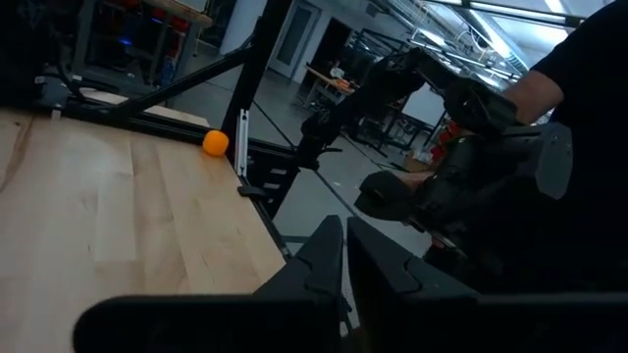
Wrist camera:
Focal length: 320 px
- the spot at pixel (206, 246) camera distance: 0.433 meters
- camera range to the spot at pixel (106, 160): 0.504 meters
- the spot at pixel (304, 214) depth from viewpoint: 2.545 meters
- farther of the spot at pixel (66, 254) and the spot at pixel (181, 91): the spot at pixel (181, 91)
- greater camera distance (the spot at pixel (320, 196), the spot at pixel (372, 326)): the spot at pixel (320, 196)
